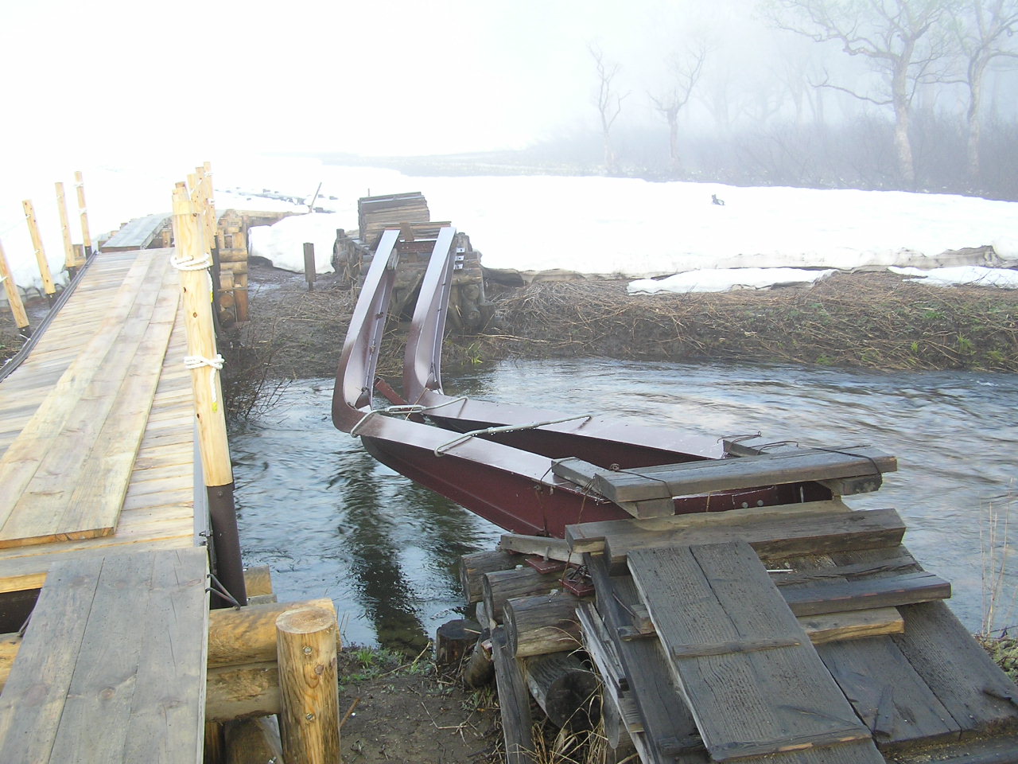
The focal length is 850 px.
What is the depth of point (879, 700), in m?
2.229
